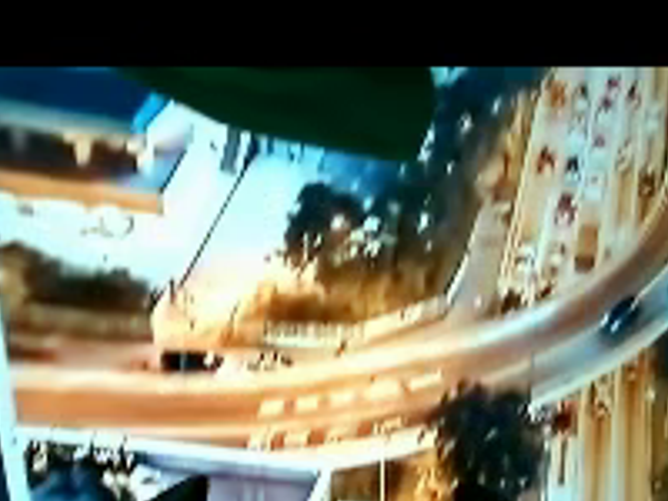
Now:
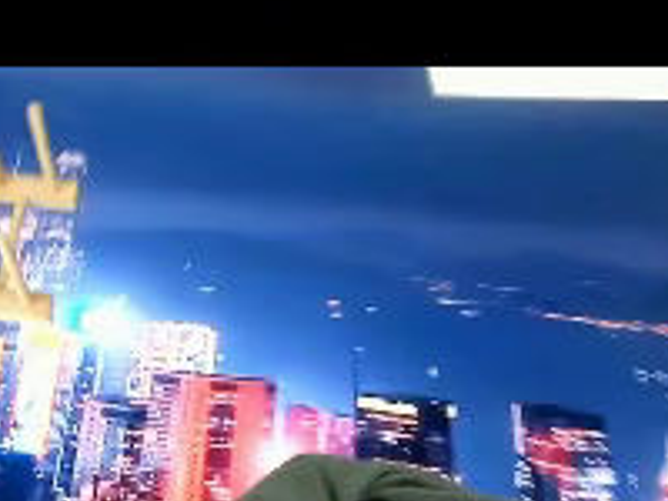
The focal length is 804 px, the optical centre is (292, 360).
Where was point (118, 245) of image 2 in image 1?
out of view
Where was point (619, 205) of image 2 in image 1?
out of view
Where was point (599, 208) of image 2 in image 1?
out of view
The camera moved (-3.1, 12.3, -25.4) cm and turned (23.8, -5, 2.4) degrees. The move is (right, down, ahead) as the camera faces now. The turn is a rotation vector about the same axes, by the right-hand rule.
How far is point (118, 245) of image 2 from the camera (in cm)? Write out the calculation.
Same point in image 1: out of view, so can't triangulate
Depth ≈ 60.5 cm
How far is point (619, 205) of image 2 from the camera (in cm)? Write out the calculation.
Same point in image 1: out of view, so can't triangulate
Depth ≈ 67.4 cm
